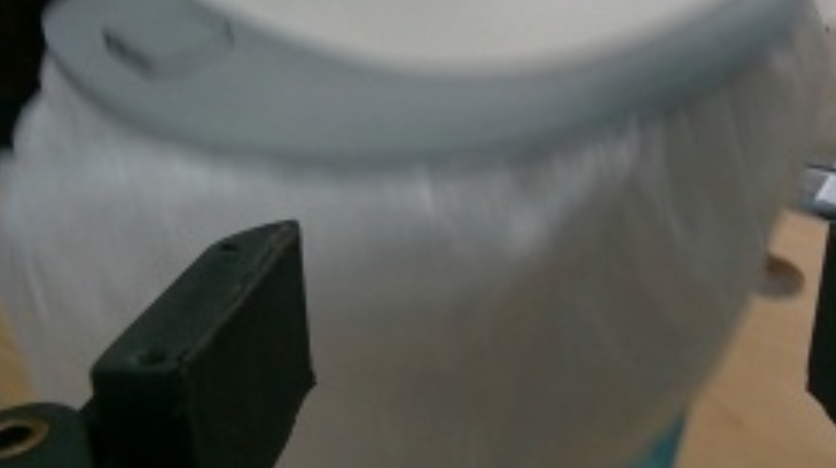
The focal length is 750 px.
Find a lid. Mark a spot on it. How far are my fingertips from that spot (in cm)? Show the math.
Where the fingertips would meet: at (553, 270), depth ~ 11.2 cm
Lid: at (418, 22), depth ~ 17.3 cm
Forward = object depth - fingertip depth = 17.3 - 11.2 = 6.1 cm
Right of the fingertips ~ -2.6 cm
Down from the fingertips ~ -5.4 cm
Total distance = sqrt(forward**2 + right**2 + down**2) = sqrt(6.1**2 + (-2.6)**2 + (-5.4)**2) = 8.6 cm
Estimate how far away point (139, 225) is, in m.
0.133
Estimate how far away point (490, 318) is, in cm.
14.9
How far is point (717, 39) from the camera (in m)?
0.174
